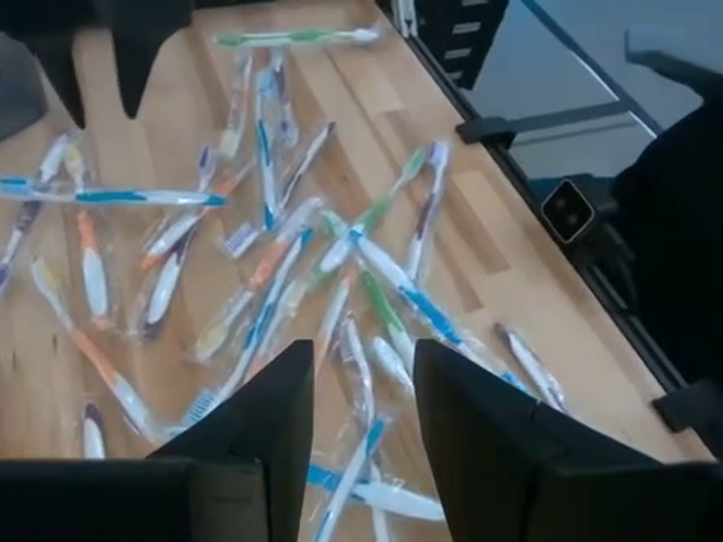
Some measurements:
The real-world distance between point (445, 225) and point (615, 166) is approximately 165.0 centimetres.
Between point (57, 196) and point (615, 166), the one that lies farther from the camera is point (615, 166).
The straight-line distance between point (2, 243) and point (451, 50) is 66.6 centimetres.
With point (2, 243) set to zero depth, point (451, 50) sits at 40.6 centimetres.
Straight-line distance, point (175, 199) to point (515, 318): 28.9 centimetres.
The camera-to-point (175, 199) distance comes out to 38.6 centimetres.
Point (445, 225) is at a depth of 43.7 centimetres.
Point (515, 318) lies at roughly 39.4 centimetres from the camera.
